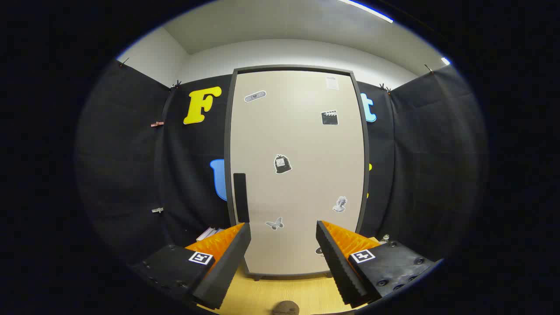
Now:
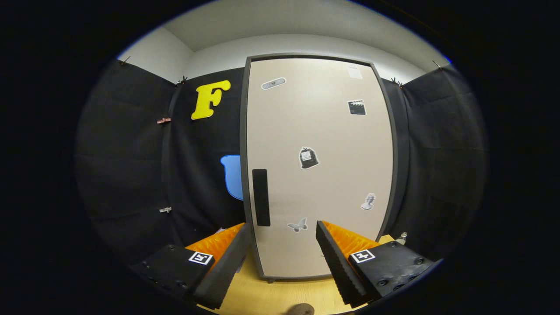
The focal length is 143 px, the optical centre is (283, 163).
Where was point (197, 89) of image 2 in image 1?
[190, 94]
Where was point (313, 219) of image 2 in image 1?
[288, 219]
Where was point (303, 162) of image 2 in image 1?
[278, 167]
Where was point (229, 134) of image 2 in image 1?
[218, 140]
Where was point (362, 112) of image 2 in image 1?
[334, 122]
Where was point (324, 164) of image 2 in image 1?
[297, 169]
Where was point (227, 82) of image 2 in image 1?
[218, 88]
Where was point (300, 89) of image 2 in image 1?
[278, 101]
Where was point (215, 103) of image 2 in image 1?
[206, 109]
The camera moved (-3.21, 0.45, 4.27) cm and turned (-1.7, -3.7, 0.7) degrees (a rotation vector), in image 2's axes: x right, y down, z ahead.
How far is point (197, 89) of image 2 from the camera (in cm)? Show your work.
In image 1: (190, 94)
Lens distortion: too large to triangulate
Depth ≈ 74.5 cm
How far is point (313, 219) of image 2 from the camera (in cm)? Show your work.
In image 1: (288, 219)
Lens distortion: too large to triangulate
Depth ≈ 30.0 cm
